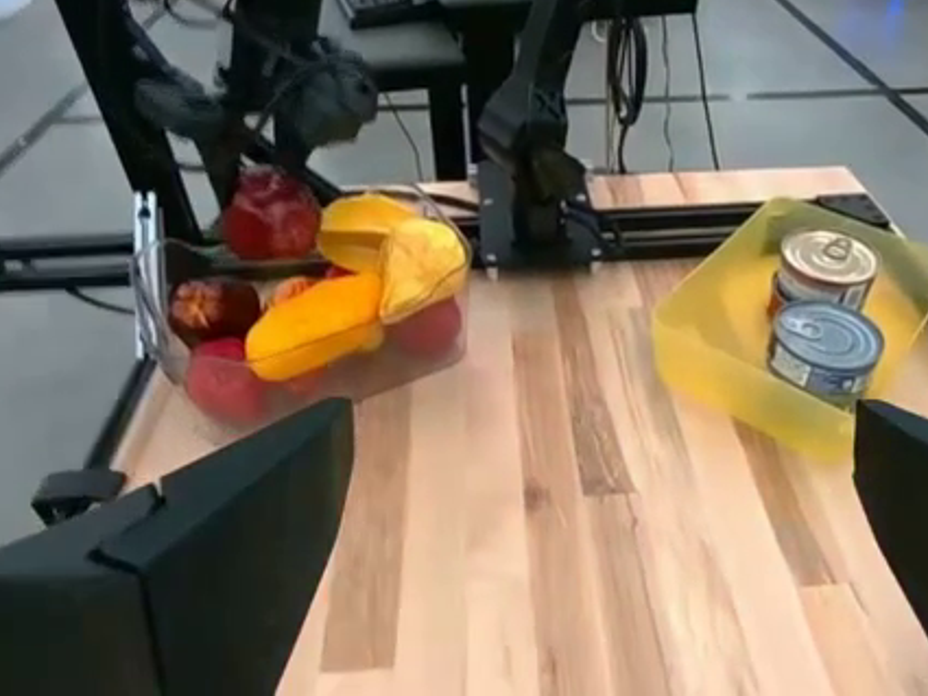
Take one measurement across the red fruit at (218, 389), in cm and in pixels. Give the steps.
Actual size: about 5.0 cm
Edges: (195, 403), (252, 371)
Size in pixels = sqrt((252 - 195)^2 + (403 - 371)^2) = 65 px
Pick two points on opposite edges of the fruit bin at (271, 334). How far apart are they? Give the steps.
Actual size: about 26.9 cm
Edges: (151, 355), (467, 256)
Size in pixels = sqrt((467 - 151)^2 + (355 - 256)^2) = 331 px
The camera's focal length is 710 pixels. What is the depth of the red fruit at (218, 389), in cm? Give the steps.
Distance from the camera = focal length * actual size / size in pixels = 710 * 5.0 / 65 = 54.6 cm
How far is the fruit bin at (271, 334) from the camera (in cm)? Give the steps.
Distance from the camera = focal length * actual size / size in pixels = 710 * 26.9 / 331 = 57.7 cm
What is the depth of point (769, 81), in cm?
328.6
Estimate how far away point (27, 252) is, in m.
0.74
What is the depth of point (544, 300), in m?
0.71
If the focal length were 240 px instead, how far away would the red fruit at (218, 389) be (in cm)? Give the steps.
Distance from the camera = focal length * actual size / size in pixels = 240 * 5.0 / 65 = 18.5 cm
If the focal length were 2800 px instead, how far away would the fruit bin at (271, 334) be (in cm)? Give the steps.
Distance from the camera = focal length * actual size / size in pixels = 2800 * 26.9 / 331 = 227.6 cm
